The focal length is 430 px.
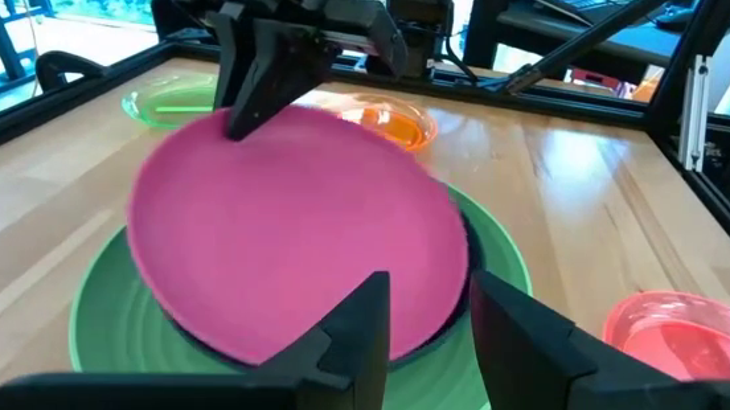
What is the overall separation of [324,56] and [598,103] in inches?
20.00

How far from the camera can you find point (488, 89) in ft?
2.027

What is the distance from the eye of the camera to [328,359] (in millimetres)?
62

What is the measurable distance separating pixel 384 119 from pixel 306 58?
265 millimetres

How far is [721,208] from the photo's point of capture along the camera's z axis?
0.434m

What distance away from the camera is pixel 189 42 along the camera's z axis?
0.667 metres

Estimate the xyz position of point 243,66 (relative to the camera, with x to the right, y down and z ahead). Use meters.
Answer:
(-0.080, -0.092, 0.292)

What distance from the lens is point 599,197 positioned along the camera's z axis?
0.438 metres

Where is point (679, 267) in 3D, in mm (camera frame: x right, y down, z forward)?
(273, 55, 354)

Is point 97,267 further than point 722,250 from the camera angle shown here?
No

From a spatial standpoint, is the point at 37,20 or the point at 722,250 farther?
the point at 37,20

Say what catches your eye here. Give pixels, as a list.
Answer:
- dark plate (471, 269)

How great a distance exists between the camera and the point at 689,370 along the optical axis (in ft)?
0.884

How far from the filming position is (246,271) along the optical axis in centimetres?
24.0

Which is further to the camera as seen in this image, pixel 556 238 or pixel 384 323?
pixel 556 238

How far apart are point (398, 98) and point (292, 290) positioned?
423 millimetres

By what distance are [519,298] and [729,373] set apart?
0.958ft

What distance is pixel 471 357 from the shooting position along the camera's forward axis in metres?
0.235
